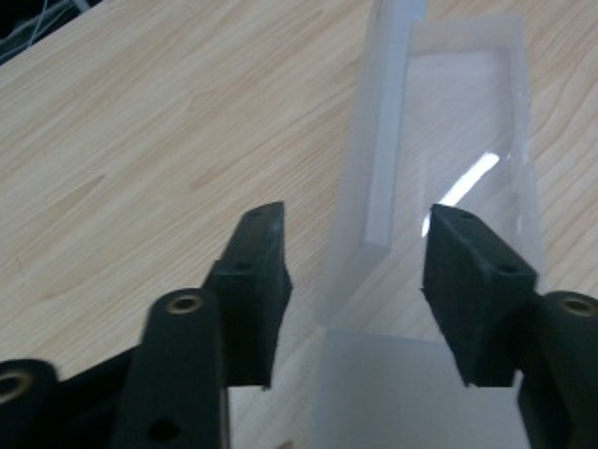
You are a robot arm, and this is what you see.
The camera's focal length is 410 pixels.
distance camera the spot at [552, 158]
A) 6 cm
B) 10 cm
C) 17 cm
Answer: C)
The spot at [529, 317] — depth?
A) 12 cm
B) 7 cm
Answer: B)
What's the camera depth reading for the spot at [557, 154]?
A) 17 cm
B) 29 cm
Answer: A)
